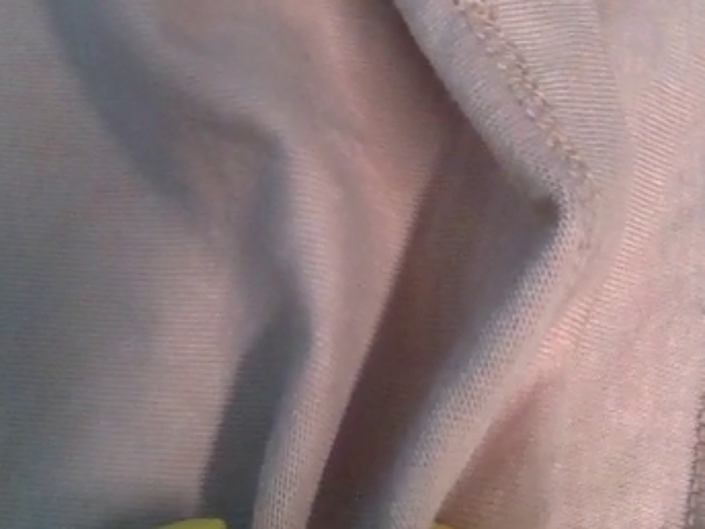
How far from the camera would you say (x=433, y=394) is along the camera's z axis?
3.48 inches

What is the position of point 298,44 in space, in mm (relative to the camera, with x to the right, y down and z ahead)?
(-8, -30, 108)

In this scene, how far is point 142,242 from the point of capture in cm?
10.4

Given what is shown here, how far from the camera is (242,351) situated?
10.2cm

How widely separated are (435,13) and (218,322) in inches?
1.93

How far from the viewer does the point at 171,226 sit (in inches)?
4.11

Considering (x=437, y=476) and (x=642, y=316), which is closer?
(x=437, y=476)

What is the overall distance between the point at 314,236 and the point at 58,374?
0.038 metres

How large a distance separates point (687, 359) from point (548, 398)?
0.060ft

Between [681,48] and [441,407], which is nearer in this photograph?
[441,407]

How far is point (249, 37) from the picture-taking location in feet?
0.356

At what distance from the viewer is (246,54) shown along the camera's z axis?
0.108m

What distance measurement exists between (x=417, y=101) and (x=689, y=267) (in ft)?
0.135

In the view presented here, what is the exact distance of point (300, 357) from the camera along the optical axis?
95 millimetres

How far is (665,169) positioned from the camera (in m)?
0.107

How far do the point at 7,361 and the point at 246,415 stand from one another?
3.2cm

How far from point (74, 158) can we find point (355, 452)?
0.176 feet

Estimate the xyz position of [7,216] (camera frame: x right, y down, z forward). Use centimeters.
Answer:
(-4.6, -0.6, 10.4)

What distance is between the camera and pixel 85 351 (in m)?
0.102

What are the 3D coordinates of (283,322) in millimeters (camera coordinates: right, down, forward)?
(-9, 7, 102)
